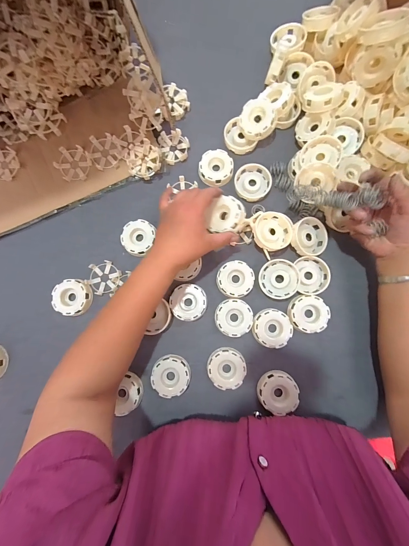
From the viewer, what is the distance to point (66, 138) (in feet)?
1.499

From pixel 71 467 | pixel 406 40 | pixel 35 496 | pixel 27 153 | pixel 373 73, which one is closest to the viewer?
pixel 35 496

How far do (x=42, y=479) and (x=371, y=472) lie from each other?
0.309 metres

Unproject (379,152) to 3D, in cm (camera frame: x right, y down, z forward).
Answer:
(29.9, -20.7, 40.7)

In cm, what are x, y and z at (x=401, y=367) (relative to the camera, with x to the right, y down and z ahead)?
(28.6, 13.7, 34.5)

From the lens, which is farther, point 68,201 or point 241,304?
point 68,201

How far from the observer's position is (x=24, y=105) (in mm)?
417

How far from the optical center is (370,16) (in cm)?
37.9

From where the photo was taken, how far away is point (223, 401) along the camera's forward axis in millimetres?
413

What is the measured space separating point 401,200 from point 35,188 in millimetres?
596

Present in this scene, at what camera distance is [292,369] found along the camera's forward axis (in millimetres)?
417

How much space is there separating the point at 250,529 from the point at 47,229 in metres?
0.539

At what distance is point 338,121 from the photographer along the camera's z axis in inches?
16.98

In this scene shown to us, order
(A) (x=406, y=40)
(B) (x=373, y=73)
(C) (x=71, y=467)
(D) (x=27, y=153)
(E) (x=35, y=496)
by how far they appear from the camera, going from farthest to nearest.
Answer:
(D) (x=27, y=153), (B) (x=373, y=73), (A) (x=406, y=40), (C) (x=71, y=467), (E) (x=35, y=496)

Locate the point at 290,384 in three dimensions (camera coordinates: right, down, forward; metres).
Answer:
(0.142, 0.185, 0.393)

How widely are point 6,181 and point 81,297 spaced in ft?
0.865

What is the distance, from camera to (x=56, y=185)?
45.1cm

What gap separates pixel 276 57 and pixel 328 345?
1.712ft

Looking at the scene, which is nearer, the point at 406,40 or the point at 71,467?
the point at 71,467

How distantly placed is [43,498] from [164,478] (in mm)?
115

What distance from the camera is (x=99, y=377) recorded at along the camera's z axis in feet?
0.991

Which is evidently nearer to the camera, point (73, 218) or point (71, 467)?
point (71, 467)

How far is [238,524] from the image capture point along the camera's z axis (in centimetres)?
20.9
